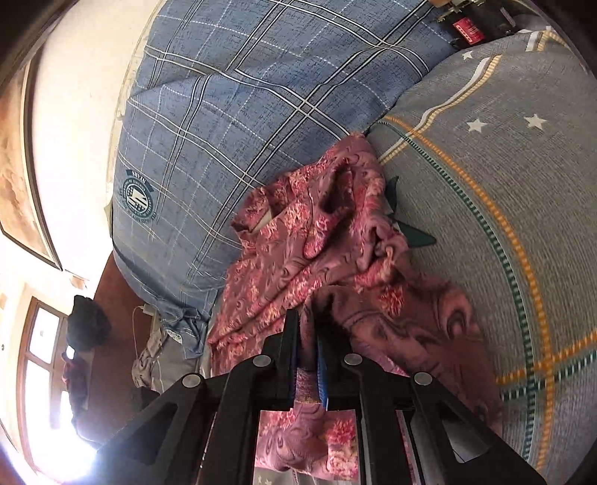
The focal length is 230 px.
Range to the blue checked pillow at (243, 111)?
0.265m
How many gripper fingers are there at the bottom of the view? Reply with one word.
Two
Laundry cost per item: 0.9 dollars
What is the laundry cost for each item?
0.9 dollars
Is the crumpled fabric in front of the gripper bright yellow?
No, it is pinkish-red with a pattern.
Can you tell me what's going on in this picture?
A black two-fingered gripper is reaching toward a crumpled, patterned pinkish-red cloth lying on a grey bedspread with stars and stripes, next to a blue plaid item.
